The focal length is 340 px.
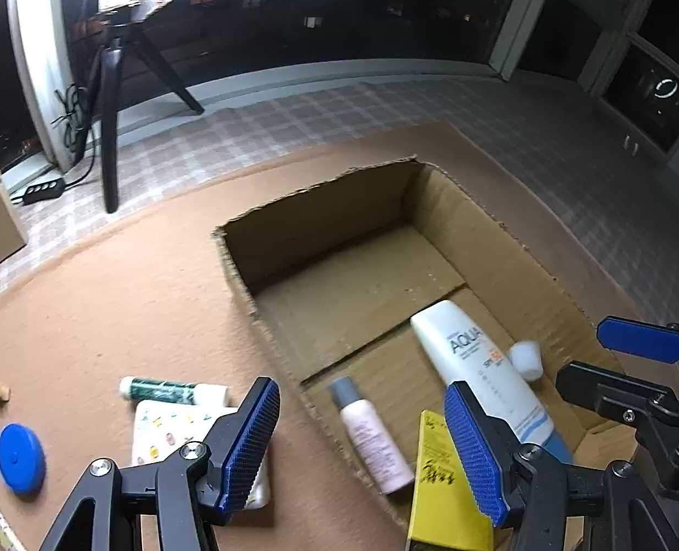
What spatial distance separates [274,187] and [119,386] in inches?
8.44

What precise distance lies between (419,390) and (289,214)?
0.140 meters

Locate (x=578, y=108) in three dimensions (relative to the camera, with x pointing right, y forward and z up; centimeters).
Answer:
(69.6, 72.5, 51.5)

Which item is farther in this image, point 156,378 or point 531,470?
point 156,378

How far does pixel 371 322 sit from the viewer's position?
225mm

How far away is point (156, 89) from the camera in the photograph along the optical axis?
35.8 cm

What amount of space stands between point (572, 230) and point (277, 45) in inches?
19.12

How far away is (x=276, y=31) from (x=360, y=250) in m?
0.384

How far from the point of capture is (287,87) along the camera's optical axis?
44.5cm

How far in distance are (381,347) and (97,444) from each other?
0.677 feet

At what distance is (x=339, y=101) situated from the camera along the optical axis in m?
0.434

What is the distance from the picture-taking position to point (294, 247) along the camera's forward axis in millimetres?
235

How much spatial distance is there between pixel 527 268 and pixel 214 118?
0.391 m

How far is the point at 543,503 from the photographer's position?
4.9cm

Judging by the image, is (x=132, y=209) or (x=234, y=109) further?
(x=234, y=109)

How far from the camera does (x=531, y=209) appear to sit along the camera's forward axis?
34.3cm

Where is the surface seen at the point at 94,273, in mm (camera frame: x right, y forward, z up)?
(-205, 226, 5)

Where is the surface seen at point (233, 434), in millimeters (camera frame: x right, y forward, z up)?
(-29, 81, -43)

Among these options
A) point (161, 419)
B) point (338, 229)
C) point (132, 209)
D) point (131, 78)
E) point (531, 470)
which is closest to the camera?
point (531, 470)

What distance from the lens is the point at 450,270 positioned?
10.23 inches

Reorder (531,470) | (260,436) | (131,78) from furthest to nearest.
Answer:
(131,78)
(260,436)
(531,470)

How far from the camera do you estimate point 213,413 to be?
159 millimetres
